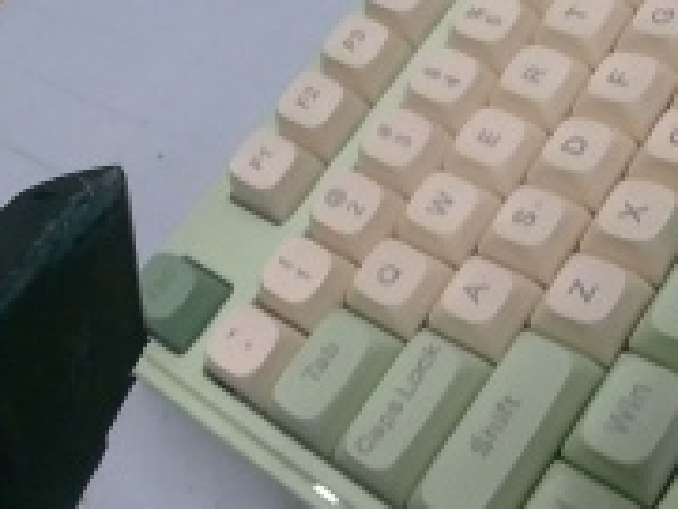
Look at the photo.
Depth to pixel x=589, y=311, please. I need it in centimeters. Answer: Approximately 14.6 cm.
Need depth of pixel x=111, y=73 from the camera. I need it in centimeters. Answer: It's roughly 31.8 cm from the lens.
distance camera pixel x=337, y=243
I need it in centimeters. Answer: Its depth is about 17.9 cm.
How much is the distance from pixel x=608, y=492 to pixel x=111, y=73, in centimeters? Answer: Around 25.2 cm.
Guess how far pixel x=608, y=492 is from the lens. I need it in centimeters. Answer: Close to 13.0 cm.
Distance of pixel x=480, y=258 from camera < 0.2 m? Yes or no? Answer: Yes.
